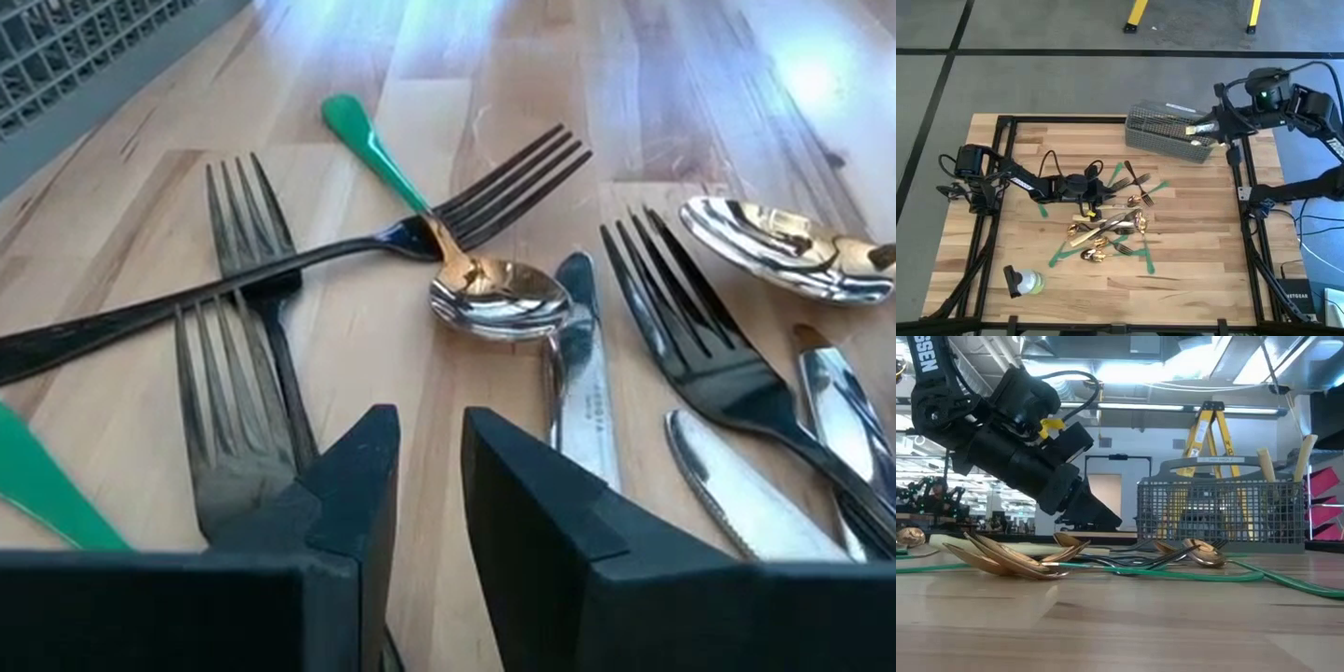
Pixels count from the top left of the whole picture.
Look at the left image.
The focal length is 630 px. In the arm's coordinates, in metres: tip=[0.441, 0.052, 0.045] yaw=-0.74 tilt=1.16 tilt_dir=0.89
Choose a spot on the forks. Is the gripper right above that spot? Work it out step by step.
Forks: pixel (256, 345)
Going straight down, the gripper lands at: (445, 561)
Gap right in the image ≈ -0.052 m
Gap up in the image ≈ 0.070 m
Image right, in the arm's axes = (cos(yaw), sin(yaw)) = (cos(-0.74), sin(-0.74)) = (0.738, -0.674)
Image up, in the arm's axes = (-sin(yaw), cos(yaw)) = (0.674, 0.738)
Move = gap right · image right + gap up · image up = -0.052 · (0.738, -0.674) + 0.070 · (0.674, 0.738) = (0.009, 0.087) m
Target = tip + move = (0.441, 0.052) + (0.009, 0.087) = (0.450, 0.139) m
Distance to move = √(0.009² + 0.087²) = 0.087 m
Lined up (within 0.02 m)? 0.087 ≥ 0.02, so no
